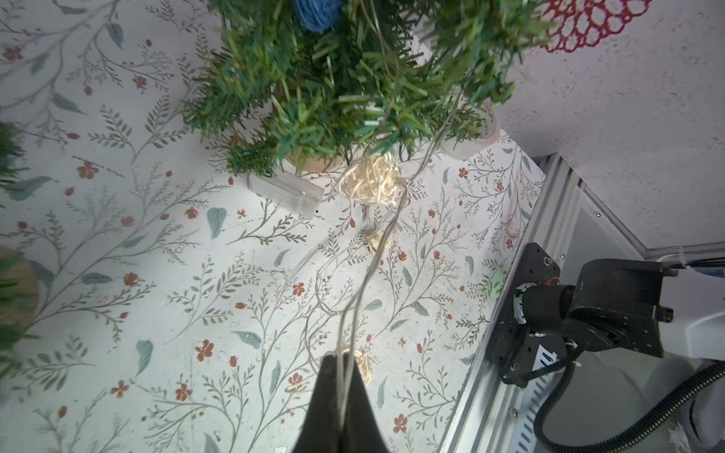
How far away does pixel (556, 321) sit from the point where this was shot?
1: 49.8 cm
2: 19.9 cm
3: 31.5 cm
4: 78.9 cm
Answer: 3
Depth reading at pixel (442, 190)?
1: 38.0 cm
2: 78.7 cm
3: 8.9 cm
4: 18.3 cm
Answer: 1
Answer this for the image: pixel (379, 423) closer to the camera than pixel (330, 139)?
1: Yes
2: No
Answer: 2
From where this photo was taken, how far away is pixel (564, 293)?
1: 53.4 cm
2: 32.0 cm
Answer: 2
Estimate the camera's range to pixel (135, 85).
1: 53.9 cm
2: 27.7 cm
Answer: 2
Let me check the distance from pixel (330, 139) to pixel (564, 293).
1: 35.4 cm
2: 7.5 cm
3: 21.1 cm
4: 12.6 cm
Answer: 1
